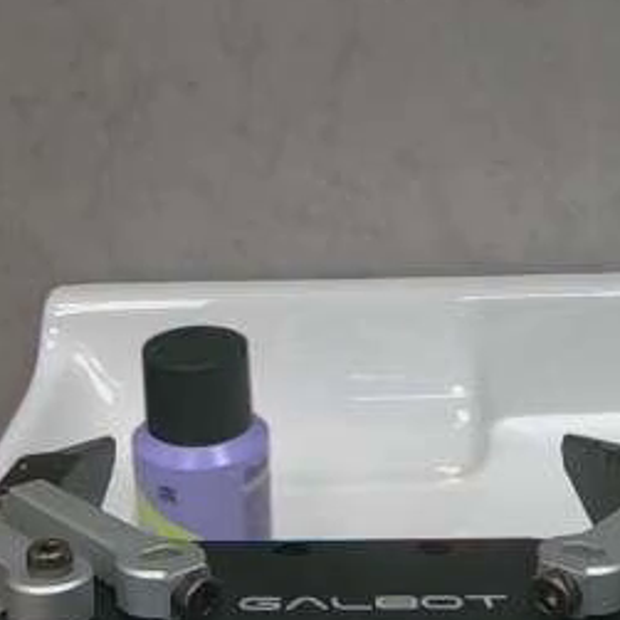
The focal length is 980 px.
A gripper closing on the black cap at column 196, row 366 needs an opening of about 1.2 inches.
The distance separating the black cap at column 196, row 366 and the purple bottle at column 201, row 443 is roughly 0.9 inches.
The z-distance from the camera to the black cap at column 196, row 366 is 11.7 inches.
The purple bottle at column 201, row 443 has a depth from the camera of 11.8 inches.
